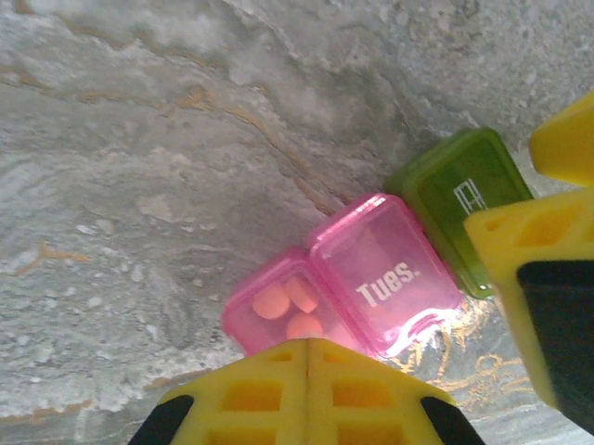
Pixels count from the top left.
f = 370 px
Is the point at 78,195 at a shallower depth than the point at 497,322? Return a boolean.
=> True
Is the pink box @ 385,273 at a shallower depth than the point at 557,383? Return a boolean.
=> False
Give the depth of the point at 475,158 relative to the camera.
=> 92 mm.
